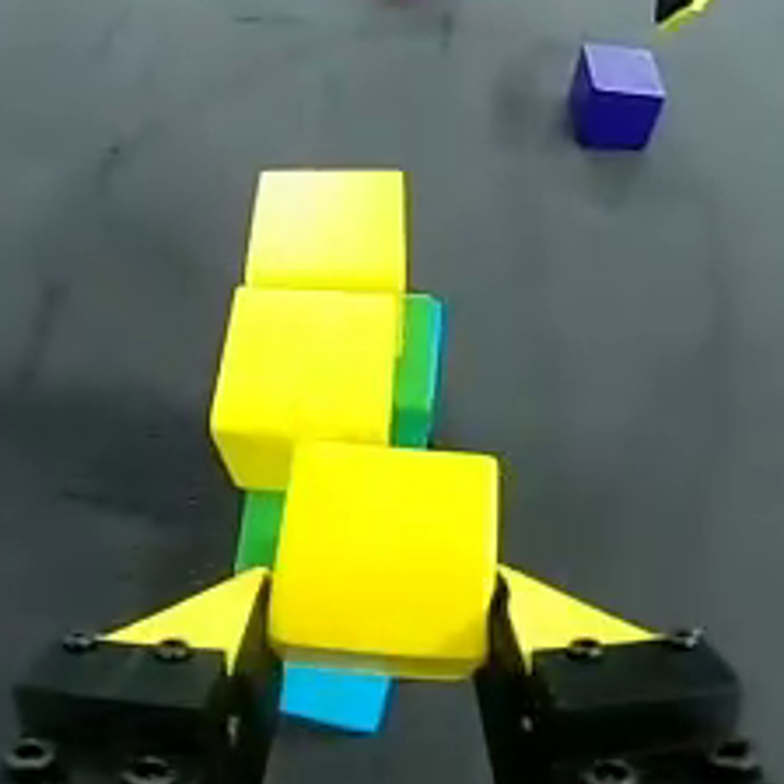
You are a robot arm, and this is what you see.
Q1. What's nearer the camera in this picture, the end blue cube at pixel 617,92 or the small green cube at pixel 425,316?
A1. The small green cube

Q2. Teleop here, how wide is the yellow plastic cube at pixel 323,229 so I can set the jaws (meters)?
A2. ~0.030 meters

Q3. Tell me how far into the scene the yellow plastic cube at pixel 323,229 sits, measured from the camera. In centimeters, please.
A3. ~14.6 centimeters

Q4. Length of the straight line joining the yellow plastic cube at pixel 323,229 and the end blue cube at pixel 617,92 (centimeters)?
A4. ~17.0 centimeters

